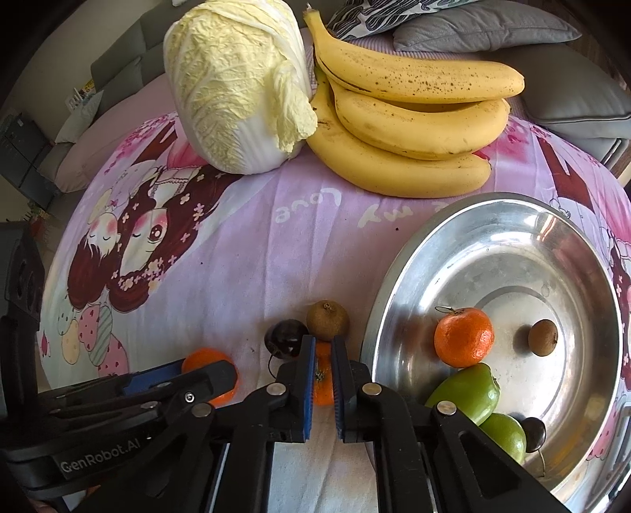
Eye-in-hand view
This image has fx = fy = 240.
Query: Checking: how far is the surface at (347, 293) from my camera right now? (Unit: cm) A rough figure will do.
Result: 16 cm
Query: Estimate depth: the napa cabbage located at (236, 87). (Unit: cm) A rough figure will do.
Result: 11 cm
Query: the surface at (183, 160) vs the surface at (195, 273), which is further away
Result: The surface at (183, 160)
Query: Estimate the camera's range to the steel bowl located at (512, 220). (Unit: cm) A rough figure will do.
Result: 14 cm
